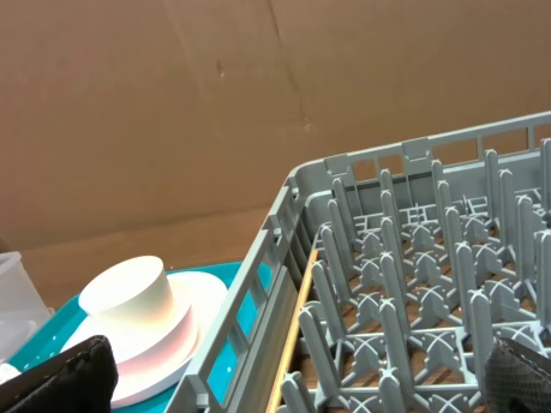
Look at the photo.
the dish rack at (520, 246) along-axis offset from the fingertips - 0.21 m.
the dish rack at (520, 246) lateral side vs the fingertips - Right.
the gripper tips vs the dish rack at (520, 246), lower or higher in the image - Lower.
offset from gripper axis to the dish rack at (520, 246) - 0.18 m to the right and 0.09 m down.
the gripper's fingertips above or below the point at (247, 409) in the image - Above.
